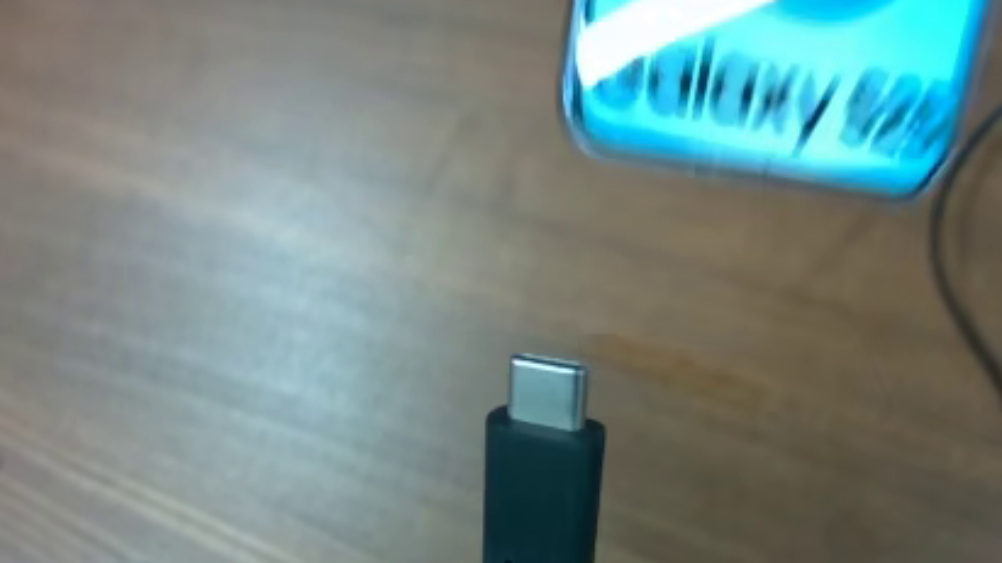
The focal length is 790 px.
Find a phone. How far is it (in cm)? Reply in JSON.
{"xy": [774, 57], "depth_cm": 11.6}
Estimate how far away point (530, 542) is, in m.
0.09
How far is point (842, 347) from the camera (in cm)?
34.9
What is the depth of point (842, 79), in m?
0.12
